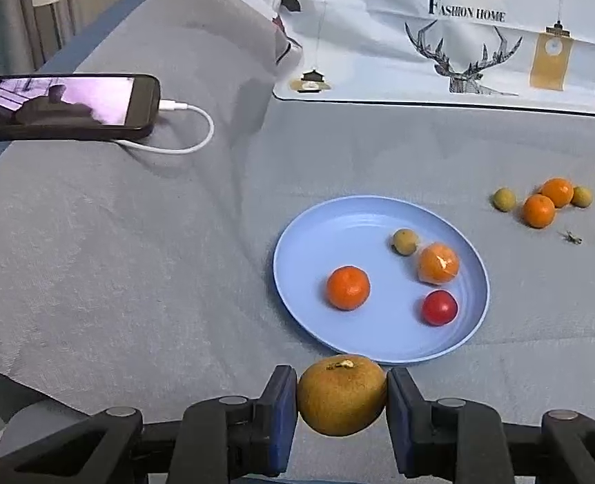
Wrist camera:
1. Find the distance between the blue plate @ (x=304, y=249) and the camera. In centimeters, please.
48.3
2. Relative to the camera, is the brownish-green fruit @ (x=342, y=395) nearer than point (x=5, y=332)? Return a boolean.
true
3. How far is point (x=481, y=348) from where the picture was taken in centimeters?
42.7
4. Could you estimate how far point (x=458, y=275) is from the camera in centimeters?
47.0
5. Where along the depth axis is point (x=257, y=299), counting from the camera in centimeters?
43.1
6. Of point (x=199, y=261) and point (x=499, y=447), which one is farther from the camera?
point (x=199, y=261)
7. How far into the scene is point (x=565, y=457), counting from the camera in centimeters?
7.3
